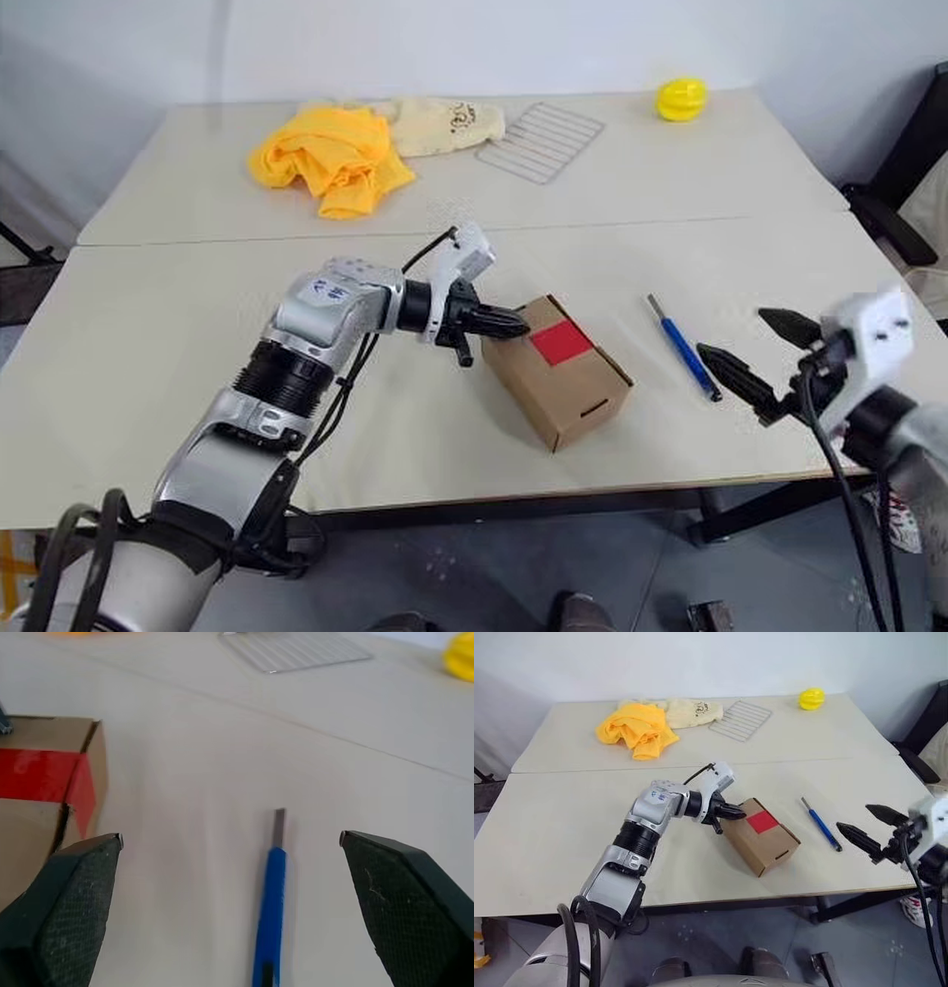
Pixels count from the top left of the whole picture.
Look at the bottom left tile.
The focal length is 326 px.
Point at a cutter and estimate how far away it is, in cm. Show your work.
Location: (272, 901)
Edge pixels: (259, 915), (283, 916)
Size in pixels = √((283 − 259)² + (916 − 915)²) = 24 px
Physical size ≈ 1.5 cm
Depth = focal length × physical size ÷ size in pixels = 326 × 1.5 ÷ 24 = 20.4 cm
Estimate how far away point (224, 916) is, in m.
0.21
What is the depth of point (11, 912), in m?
0.06
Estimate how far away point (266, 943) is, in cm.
19.4
